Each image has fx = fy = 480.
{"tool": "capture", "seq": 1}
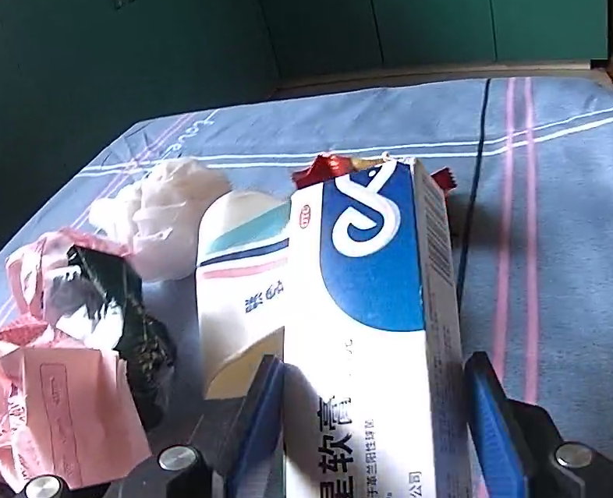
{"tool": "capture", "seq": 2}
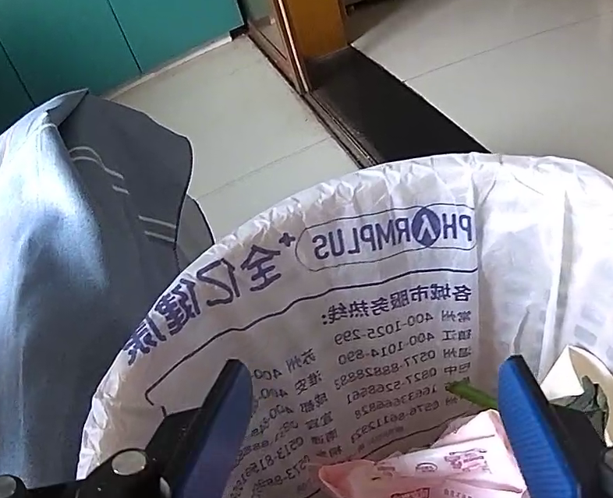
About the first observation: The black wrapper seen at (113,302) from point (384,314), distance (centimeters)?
I get 11 centimeters.
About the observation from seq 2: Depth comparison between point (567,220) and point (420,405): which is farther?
Point (420,405), it's more distant.
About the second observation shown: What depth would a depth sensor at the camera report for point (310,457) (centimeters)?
26 centimeters, roughly.
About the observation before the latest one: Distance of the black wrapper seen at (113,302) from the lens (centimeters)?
About 18 centimeters.
